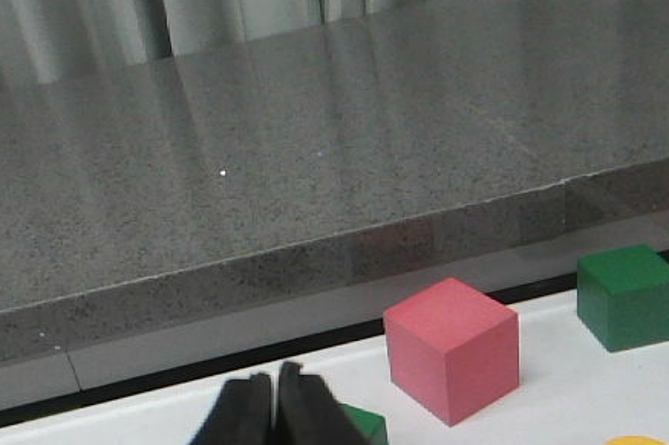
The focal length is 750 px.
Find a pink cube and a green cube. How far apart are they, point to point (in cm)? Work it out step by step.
Pink cube: pixel (452, 338), depth ≈ 46.2 cm
Green cube: pixel (629, 292), depth ≈ 48.9 cm
Difference across the image ≈ 12.3 cm
Depth difference = 48.9 − 46.2 = 2.7 cm
Straight-line distance = √(difference across the image² + depth difference²) = √(12.3² + 2.7²) = 12.6 cm
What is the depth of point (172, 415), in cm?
53.9
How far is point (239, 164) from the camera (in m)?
0.677
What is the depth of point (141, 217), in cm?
61.1
